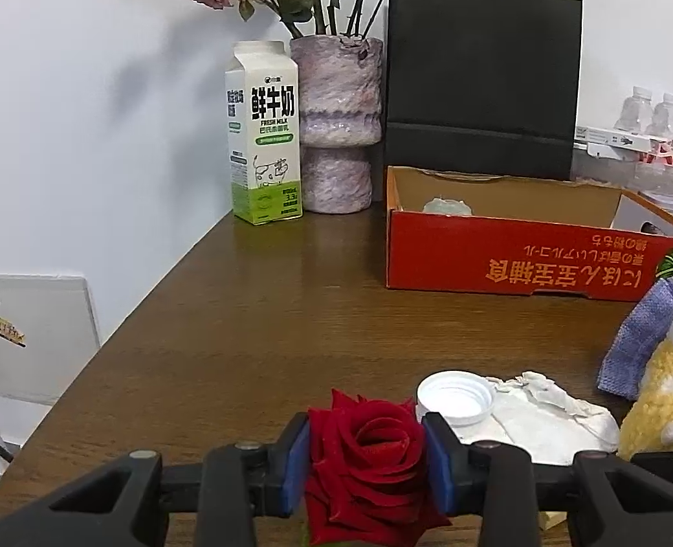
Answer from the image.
Find the depth of pixel (411, 340).
Answer: 34.2 centimeters.
Let me know the depth of pixel (252, 406).
Answer: 27.2 centimeters.
What's the z-distance of pixel (621, 494) from the camera?
Answer: 7.9 centimeters.
What distance is pixel (173, 234) from the camera at?
Answer: 80.8 centimeters.
